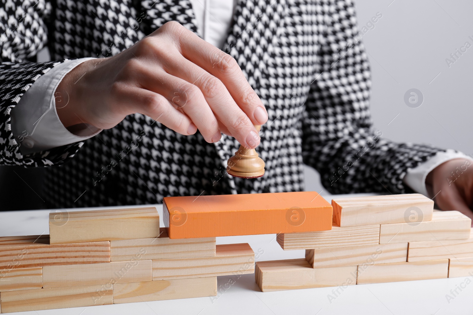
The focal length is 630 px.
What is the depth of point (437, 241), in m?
0.489
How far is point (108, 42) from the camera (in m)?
0.615
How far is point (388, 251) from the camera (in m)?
0.481
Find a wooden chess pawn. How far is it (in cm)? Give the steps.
Pixel: (246, 163)
Edges: (235, 176), (260, 126)
Apparent size = sqrt((260 - 235)^2 + (176 - 126)^2) = 56 px
Real size: about 4.0 cm
Distance from the camera = focal length * real size / apparent size = 630 * 4.0 / 56 = 45.0 cm
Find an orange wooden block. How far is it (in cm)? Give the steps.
Pixel: (245, 214)
Edges: (164, 217), (331, 211)
Apparent size = sqrt((331 - 164)^2 + (217 - 211)^2) = 167 px
Real size: about 11.9 cm
Distance from the camera = focal length * real size / apparent size = 630 * 11.9 / 167 = 44.9 cm
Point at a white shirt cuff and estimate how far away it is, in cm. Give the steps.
Pixel: (44, 114)
Edges: (36, 151), (66, 60)
Apparent size = sqrt((66 - 36)^2 + (151 - 60)^2) = 96 px
Real size: about 7.4 cm
Distance from the camera = focal length * real size / apparent size = 630 * 7.4 / 96 = 48.6 cm
